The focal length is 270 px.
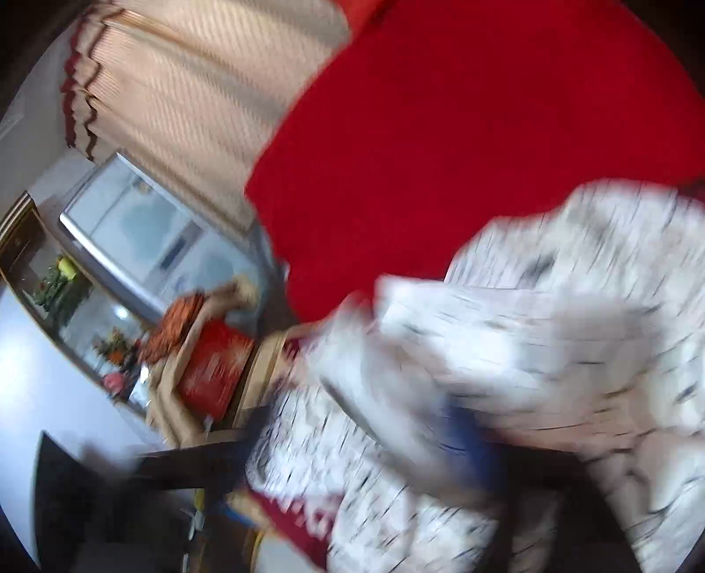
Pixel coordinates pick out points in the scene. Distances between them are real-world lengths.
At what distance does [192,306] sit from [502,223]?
780 mm

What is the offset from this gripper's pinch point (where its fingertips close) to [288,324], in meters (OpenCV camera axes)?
(-0.202, 0.011, 0.659)

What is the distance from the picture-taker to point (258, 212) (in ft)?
2.511

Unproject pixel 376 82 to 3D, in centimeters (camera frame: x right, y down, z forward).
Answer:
(3.7, -42.2, 37.9)

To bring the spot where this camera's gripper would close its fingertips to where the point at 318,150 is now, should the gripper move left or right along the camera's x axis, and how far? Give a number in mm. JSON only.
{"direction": "left", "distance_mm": 86}

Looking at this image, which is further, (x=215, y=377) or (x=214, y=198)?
(x=214, y=198)

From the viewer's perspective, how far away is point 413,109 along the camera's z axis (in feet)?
1.208

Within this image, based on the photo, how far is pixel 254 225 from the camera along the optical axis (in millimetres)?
1071

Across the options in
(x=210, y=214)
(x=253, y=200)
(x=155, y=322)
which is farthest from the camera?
(x=210, y=214)

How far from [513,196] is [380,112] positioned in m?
0.284

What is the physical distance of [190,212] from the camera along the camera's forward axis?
1.066m

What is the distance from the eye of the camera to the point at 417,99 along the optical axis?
1.170ft

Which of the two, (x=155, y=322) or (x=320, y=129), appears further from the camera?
(x=155, y=322)

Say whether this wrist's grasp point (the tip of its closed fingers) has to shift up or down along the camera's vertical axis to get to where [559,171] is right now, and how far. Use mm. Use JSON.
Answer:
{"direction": "up", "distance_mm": 220}

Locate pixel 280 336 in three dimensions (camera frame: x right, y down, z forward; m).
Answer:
(-0.227, 0.084, 0.780)

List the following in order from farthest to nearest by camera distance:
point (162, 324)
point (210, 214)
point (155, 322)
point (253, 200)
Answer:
point (210, 214) > point (155, 322) > point (253, 200) > point (162, 324)

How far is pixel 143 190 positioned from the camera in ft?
2.979

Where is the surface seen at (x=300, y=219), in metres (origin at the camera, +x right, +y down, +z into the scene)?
(-0.141, -0.222, 0.651)

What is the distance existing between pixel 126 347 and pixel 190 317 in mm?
839

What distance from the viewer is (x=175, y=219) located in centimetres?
101.5

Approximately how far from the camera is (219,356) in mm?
707

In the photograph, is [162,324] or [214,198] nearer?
[162,324]

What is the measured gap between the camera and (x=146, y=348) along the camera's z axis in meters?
0.609

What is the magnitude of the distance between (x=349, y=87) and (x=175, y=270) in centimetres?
101.9

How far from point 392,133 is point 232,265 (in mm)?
1007

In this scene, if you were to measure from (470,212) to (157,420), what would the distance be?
87.6cm

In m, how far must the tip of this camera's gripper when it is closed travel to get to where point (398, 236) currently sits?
0.391
